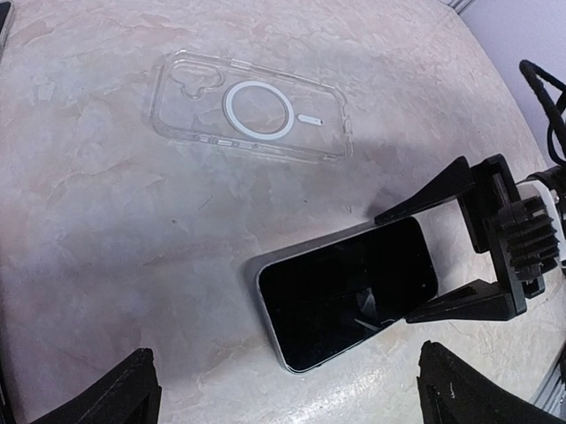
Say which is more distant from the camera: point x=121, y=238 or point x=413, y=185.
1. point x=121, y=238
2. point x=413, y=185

2.

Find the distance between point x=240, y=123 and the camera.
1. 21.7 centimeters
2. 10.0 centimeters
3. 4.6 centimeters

1.

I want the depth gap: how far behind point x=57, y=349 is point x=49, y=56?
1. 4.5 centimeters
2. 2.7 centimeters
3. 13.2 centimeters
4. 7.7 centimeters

1.

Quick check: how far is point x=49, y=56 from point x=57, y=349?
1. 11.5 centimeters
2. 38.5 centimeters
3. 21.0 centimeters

3.

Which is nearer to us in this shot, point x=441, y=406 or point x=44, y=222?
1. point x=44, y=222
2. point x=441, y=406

2.

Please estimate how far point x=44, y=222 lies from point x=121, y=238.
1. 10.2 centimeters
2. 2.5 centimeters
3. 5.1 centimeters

3.

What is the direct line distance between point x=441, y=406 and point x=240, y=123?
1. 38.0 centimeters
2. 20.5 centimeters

2.

